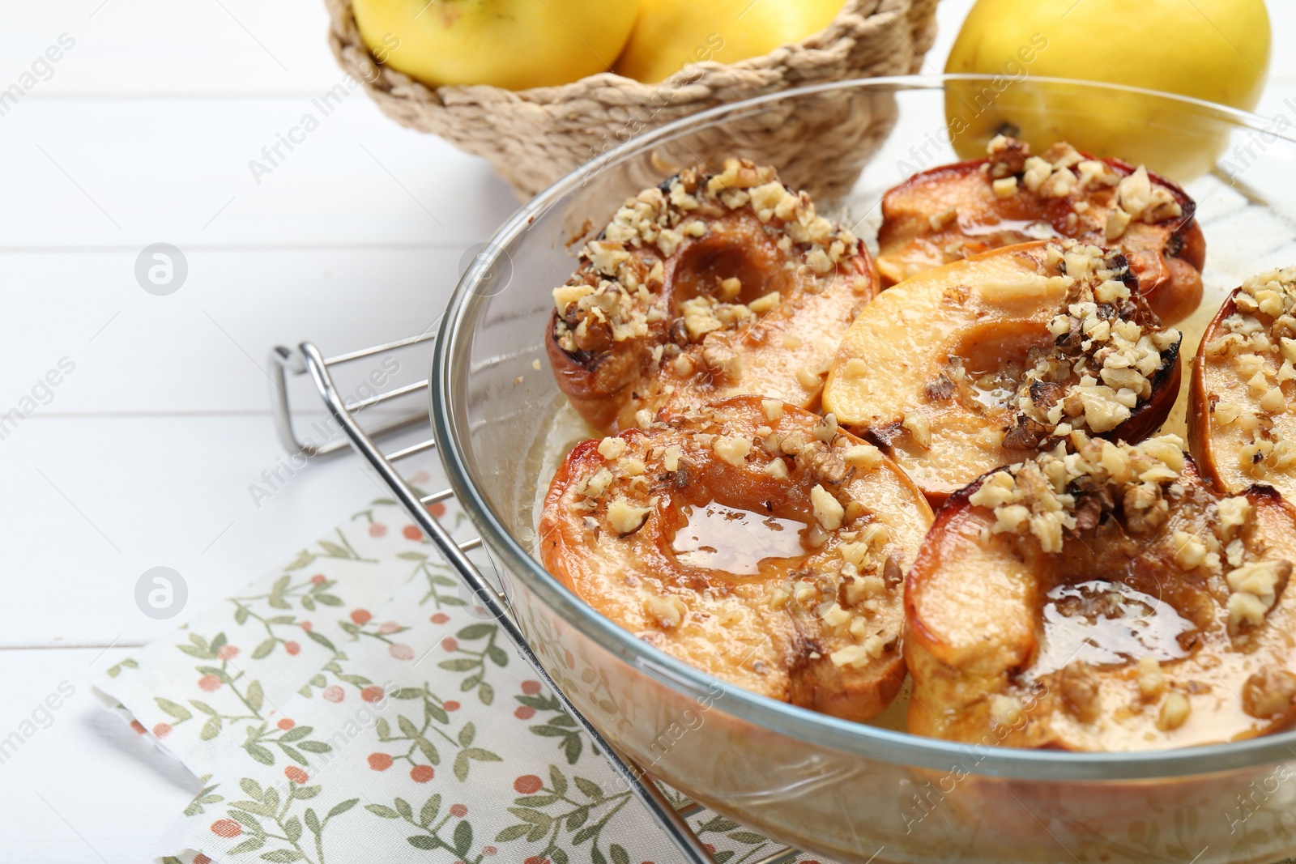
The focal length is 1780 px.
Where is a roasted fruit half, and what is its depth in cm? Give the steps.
Location: (745, 548)
Edges: (559, 474), (901, 610)
Apparent span = √((901 − 559)² + (610 − 474)²) = 368 px
Real span ≈ 7.8 cm
Distance = focal length × real span / apparent span = 1780 × 7.8 / 368 = 37.7 cm
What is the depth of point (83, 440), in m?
0.547
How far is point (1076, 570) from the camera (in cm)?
35.5
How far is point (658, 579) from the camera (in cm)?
37.2
